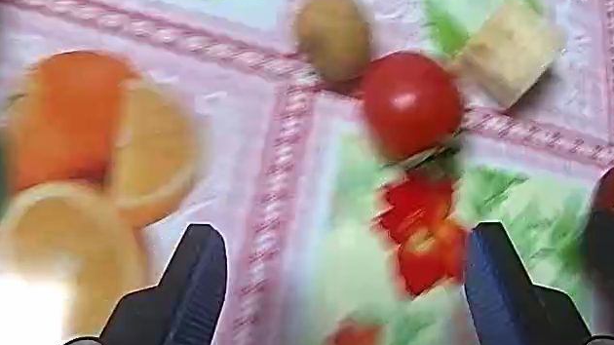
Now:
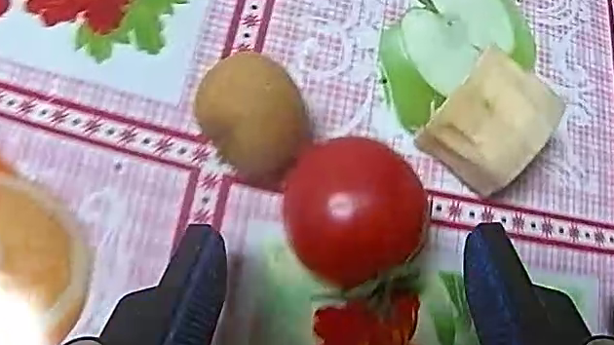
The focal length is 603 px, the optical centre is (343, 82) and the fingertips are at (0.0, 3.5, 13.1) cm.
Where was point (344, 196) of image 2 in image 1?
[405, 91]
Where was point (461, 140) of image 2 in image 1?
[489, 58]
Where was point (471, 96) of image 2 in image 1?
[496, 27]
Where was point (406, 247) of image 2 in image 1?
[451, 131]
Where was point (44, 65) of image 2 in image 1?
[166, 0]
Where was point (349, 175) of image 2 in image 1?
[408, 78]
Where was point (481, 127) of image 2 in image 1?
[504, 49]
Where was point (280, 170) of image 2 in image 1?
[355, 79]
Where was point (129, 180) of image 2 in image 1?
[236, 86]
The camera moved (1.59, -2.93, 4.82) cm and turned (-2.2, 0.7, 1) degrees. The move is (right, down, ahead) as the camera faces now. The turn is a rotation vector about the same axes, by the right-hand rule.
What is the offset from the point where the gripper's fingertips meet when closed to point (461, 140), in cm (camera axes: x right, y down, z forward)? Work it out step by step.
In image 1: (489, 58)
Lens distortion: small
With the camera's turn undone = (489, 58) rotated by (2.2, -0.7, -1) degrees = (481, 32)
Disparity in y = 32 - 140 = -108 px
Pixels from centre = 32 - 82 = -50 px
Depth = (focal length * move down - pixels from centre * move ahead) / disparity = (603 * (-2.93) - (-50) * 4.82) / (-108) = (-1766.79 - (-241)) / (-108) = -1525.79 / (-108) = 14.1 cm
Right of the camera = (x - centre x) * depth / focal length = (461 - 343) * 14.1 / 603 = 2.8 cm
Down from the camera = (y - centre y) * depth / focal length = (140 - 82) * 14.1 / 603 = 1.4 cm
Offset = (right, down, depth) - fingertips = (2.8, 1.4, 14.1) - (0.0, 3.5, 13.1) = (2.8, -2.1, 1.0) cm
Is that point where the fingertips would close? no
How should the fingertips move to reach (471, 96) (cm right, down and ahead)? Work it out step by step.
In image 1: (496, 27)
Lens distortion: small
With the camera's turn undone = (496, 27) rotated by (2.2, -0.7, -1) degrees = (488, 1)
Disparity in y = 1 - 96 = -95 px
Pixels from centre = 1 - 82 = -81 px
Depth = (focal length * move down - pixels from centre * move ahead) / disparity = (603 * (-2.93) - (-81) * 4.82) / (-95) = (-1766.79 - (-390.42)) / (-95) = -1376.37 / (-95) = 14.5 cm
Right of the camera = (x - centre x) * depth / focal length = (471 - 343) * 14.5 / 603 = 3.1 cm
Down from the camera = (y - centre y) * depth / focal length = (96 - 82) * 14.5 / 603 = 0.3 cm
Offset = (right, down, depth) - fingertips = (3.1, 0.3, 14.5) - (0.0, 3.5, 13.1) = (3.1, -3.2, 1.4) cm
Is that point where the fingertips would close? no
